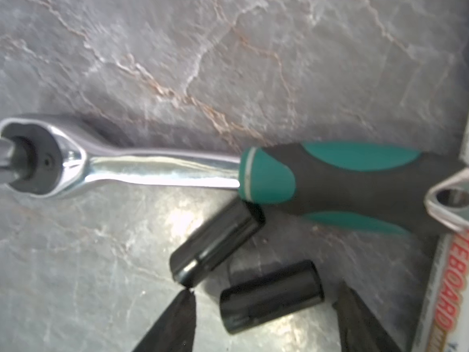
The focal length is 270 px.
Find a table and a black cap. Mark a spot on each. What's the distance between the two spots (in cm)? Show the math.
Table: pixel (43, 23), depth ≈ 10.0 cm
Black cap: pixel (272, 296), depth ≈ 9.1 cm
Difference across the image ≈ 12.4 cm
Depth difference = 10.0 − 9.1 = 0.9 cm
Distance = √(difference across the image² + depth difference²) = √(12.4² + 0.9²) = 12.4 cm
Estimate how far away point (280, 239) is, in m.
0.10
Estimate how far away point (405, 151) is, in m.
0.07
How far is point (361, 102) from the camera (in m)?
0.09
